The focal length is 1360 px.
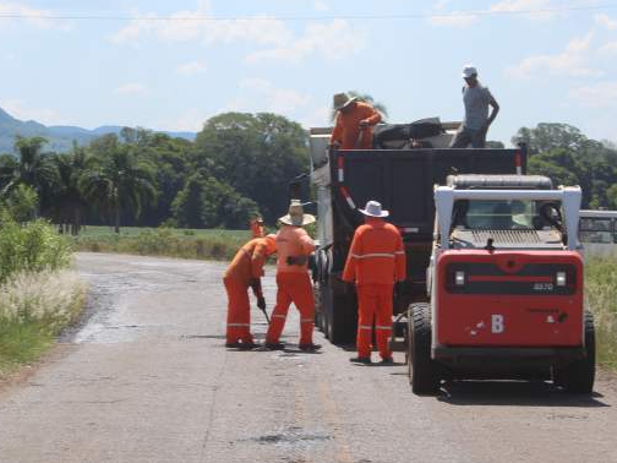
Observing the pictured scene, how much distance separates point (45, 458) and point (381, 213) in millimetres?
6963

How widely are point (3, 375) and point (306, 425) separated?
516 centimetres

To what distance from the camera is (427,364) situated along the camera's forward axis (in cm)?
1347

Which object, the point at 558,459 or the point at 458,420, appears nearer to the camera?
the point at 558,459

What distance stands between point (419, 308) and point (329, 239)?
5308mm

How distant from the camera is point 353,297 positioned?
61.1 feet

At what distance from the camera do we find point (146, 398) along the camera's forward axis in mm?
13108

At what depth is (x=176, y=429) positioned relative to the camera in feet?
36.6

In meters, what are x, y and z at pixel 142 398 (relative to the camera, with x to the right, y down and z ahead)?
(-1.60, 1.61, 13.11)

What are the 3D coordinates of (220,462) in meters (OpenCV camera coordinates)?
(-0.62, 1.64, 9.65)

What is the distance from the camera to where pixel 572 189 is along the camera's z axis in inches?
566

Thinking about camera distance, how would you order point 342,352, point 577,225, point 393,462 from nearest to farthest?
point 393,462, point 577,225, point 342,352

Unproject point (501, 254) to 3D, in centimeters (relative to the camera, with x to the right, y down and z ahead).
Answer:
(187, 22, 1320)

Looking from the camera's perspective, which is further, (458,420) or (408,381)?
(408,381)

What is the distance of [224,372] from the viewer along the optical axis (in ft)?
49.8

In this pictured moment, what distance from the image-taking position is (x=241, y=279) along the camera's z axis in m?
17.8

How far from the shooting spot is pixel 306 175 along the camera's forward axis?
22221mm

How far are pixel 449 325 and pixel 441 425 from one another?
1.84m

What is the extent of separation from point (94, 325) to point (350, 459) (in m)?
13.1

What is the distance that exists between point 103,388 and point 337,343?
5341mm

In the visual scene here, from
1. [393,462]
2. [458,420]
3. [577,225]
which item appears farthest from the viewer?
[577,225]

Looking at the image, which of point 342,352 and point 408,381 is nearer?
point 408,381

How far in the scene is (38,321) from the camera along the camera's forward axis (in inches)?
806
